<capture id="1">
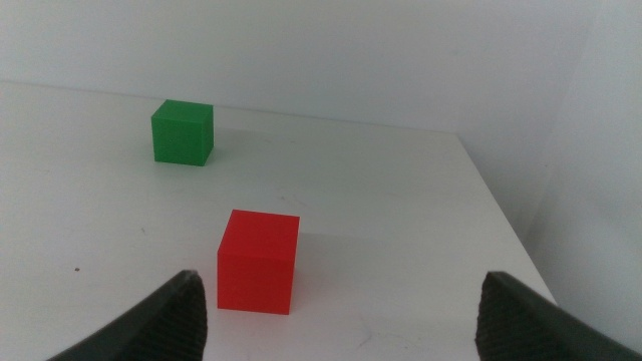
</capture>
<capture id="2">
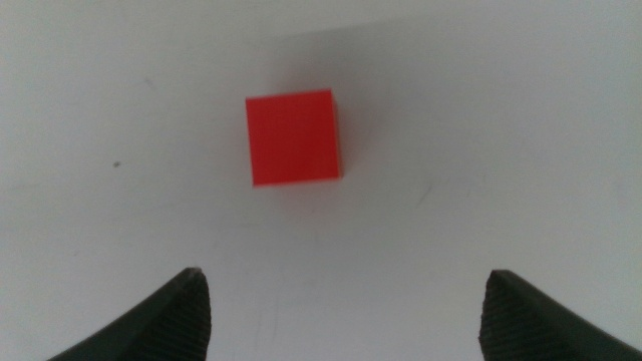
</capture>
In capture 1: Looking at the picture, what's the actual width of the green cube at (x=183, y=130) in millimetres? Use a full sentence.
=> The span of the green cube at (x=183, y=130) from edge to edge is 62 mm.
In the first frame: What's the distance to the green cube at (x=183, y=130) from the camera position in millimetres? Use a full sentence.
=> In camera coordinates, the green cube at (x=183, y=130) has a depth of 472 mm.
